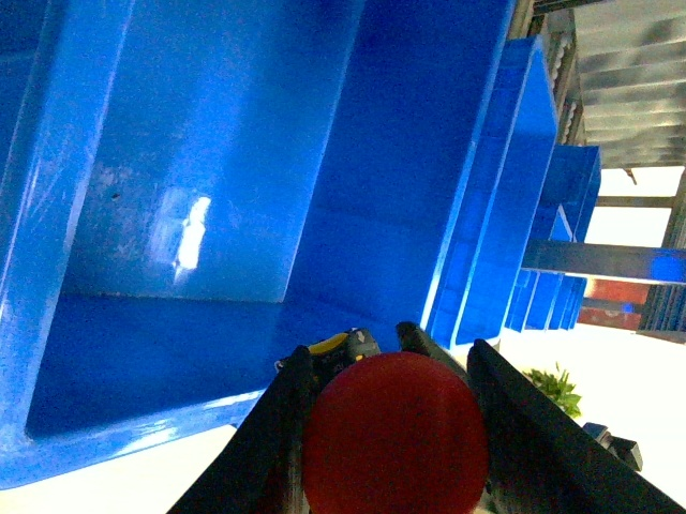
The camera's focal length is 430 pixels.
camera depth of the surface at (181, 195) - 34.7cm
the surface at (63, 260) compared to the surface at (415, 316), nearer - the surface at (63, 260)
farthest of the surface at (180, 65) and the surface at (342, 245) - the surface at (342, 245)
depth of the surface at (58, 161) - 12.4cm
depth to the surface at (473, 266) - 53.9cm
